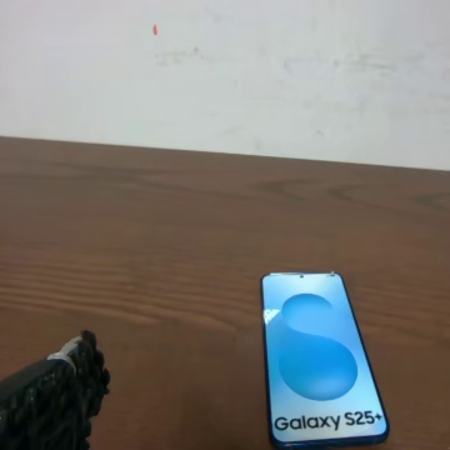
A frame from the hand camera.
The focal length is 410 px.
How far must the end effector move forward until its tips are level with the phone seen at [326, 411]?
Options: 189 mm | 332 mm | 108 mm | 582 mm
108 mm

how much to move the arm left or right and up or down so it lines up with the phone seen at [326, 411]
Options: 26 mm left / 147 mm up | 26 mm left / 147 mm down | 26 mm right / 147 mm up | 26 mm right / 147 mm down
26 mm right / 147 mm down

